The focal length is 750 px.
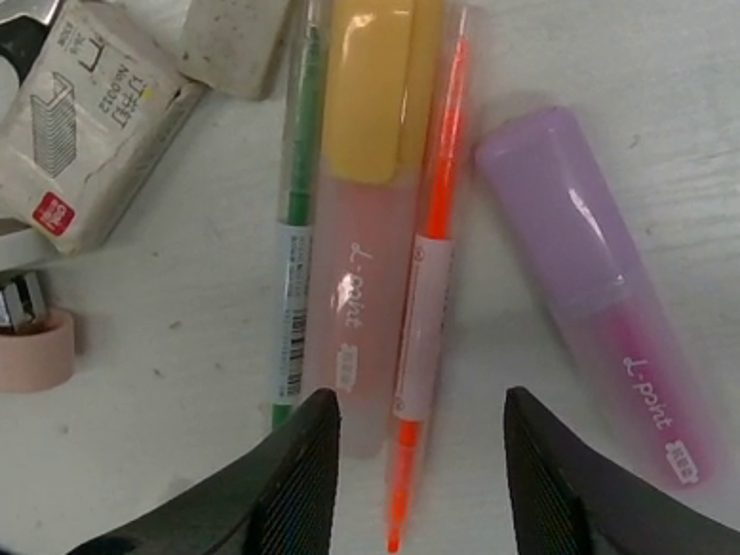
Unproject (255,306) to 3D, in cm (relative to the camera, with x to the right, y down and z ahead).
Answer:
(-3.0, 0.8, 20.0)

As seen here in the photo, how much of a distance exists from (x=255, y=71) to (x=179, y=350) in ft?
0.261

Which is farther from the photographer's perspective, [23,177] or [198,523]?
[23,177]

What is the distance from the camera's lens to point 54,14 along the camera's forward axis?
183 mm

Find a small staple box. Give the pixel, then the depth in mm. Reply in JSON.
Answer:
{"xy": [94, 122], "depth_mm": 176}

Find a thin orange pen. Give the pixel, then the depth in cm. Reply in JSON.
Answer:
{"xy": [432, 295], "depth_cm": 18.3}

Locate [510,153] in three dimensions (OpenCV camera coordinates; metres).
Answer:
(0.030, -0.027, 0.160)

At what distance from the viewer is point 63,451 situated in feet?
0.732

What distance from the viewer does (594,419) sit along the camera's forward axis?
19.1 centimetres

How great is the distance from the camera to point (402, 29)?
0.517 feet

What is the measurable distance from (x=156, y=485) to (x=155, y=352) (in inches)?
1.66

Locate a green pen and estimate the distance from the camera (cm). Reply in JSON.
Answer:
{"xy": [295, 217], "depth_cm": 18.3}

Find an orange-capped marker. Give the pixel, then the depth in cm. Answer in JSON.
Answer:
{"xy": [373, 200], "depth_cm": 17.2}

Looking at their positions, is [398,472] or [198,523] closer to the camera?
[198,523]

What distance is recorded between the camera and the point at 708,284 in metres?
0.176

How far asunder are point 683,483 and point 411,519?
7.5 cm

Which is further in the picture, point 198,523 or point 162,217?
point 162,217

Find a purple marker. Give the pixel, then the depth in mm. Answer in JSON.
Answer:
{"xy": [605, 295], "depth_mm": 165}

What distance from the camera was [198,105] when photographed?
186 mm

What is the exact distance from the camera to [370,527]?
21.2 centimetres

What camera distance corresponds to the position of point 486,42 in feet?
0.558
